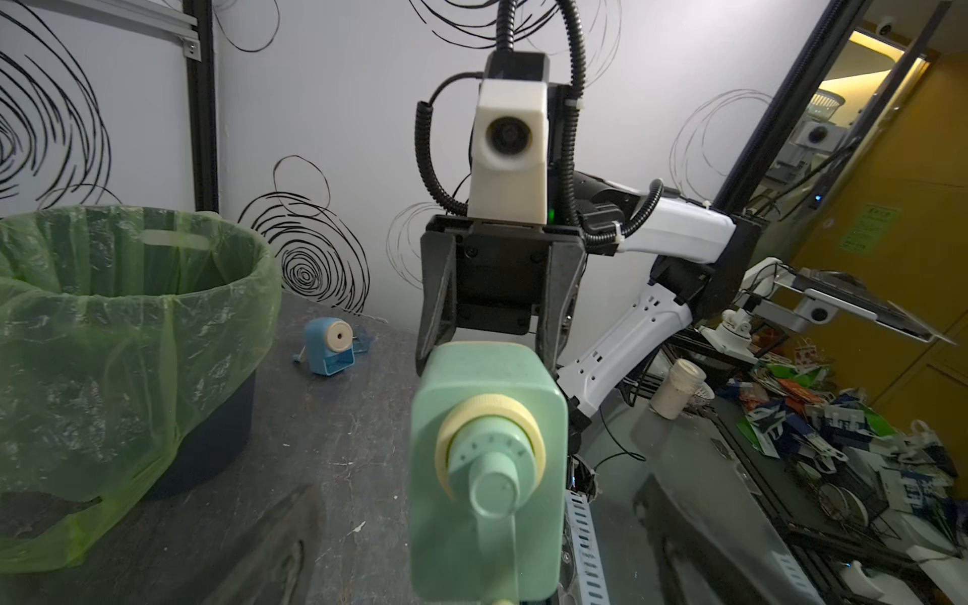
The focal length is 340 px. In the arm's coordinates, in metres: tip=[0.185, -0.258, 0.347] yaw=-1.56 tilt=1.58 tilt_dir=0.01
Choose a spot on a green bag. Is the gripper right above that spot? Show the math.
Green bag: pixel (104, 314)
Spot straight below the gripper: (481, 497)
Error right in the picture ≈ -0.252 m
Error up in the picture ≈ 0.153 m
Picture right, in the arm's axes = (cos(yaw), sin(yaw)) = (cos(-1.56), sin(-1.56)) = (0.011, -1.000)
Picture up, in the arm's axes = (-sin(yaw), cos(yaw)) = (1.000, 0.011)
Move = error right * picture right + error up * picture up = -0.252 * (0.011, -1.000) + 0.153 * (1.000, 0.011) = (0.150, 0.254) m
Target = tip + move = (0.185, -0.258) + (0.150, 0.254) = (0.335, -0.004) m
Distance to move = sqrt(0.150^2 + 0.254^2) = 0.295 m
Lined up (within 0.02 m)? 0.295 >= 0.02, so no
